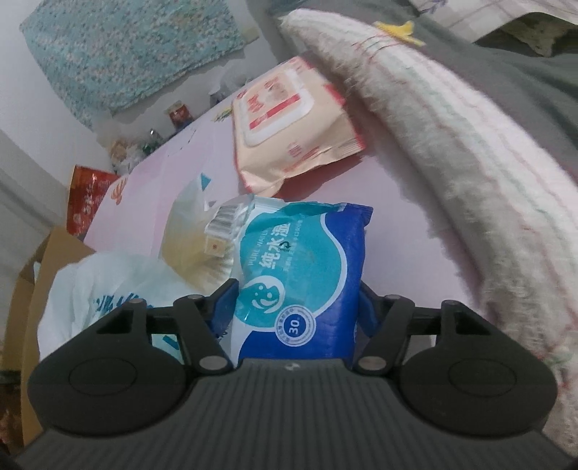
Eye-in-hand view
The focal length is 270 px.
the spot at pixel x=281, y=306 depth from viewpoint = 0.11 m
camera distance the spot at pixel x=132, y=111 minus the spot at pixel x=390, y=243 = 1.33 m
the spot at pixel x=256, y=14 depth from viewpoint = 1.25 m
